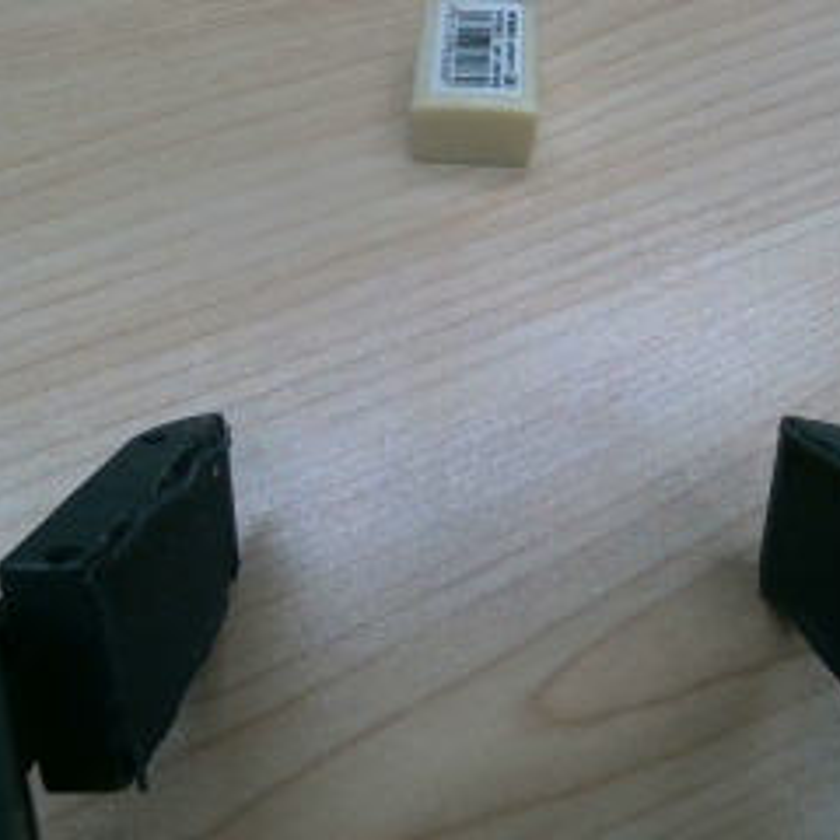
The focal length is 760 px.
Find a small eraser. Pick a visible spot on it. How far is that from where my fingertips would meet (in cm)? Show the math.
Where the fingertips would meet: at (492, 470), depth ≈ 11.4 cm
Small eraser: at (474, 54), depth ≈ 13.7 cm
Forward = object depth − fingertip depth = 13.7 − 11.4 = 2.3 cm
Right of the fingertips ≈ -0.1 cm
Down from the fingertips ≈ -7.4 cm
Distance = √(forward² + right² + down²) = √(2.3² + (-0.1)² + (-7.4)²) = 7.7 cm
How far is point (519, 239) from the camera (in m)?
0.133
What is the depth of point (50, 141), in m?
0.145
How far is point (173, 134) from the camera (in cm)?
14.5
